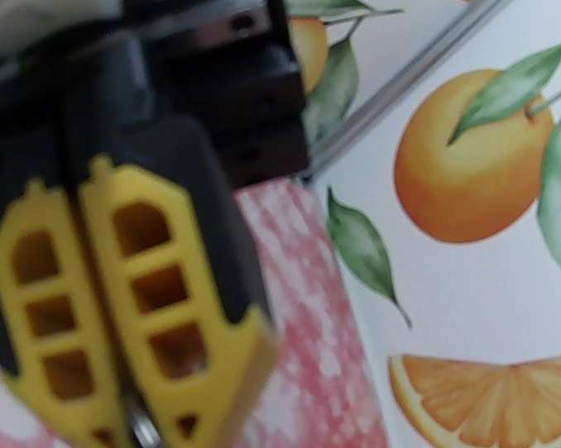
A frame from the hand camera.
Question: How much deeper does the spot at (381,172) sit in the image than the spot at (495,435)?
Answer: 28.4 centimeters.

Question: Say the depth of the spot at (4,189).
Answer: 10.1 centimeters.

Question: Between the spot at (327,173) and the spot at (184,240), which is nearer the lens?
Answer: The spot at (184,240).

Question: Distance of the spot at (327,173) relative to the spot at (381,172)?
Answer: 12.9 centimeters.

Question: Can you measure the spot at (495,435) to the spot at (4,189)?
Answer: 65.6 centimeters.

